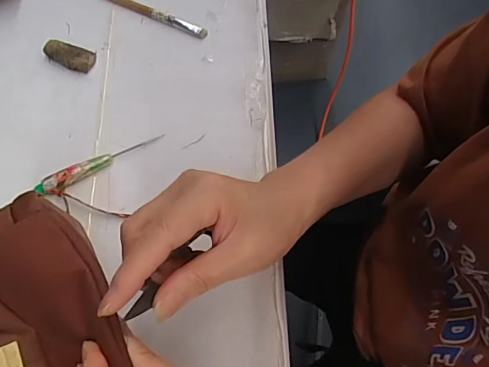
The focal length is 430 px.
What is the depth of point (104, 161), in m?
0.368
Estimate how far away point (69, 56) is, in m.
0.411
